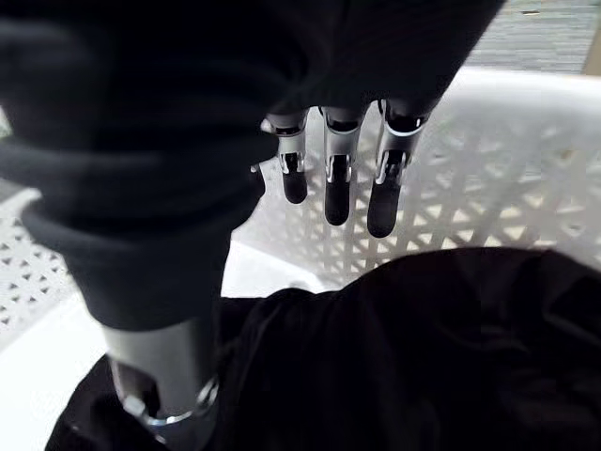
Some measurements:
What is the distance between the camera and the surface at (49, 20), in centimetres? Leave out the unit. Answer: 3.8
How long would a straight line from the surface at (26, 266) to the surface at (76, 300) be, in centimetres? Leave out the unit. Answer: 5.8
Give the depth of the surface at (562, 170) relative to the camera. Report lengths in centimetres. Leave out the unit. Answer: 12.9
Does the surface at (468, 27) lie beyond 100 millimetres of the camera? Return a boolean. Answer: false
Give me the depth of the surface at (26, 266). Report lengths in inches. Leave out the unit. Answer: 10.3
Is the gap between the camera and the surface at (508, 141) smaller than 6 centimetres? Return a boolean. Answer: false
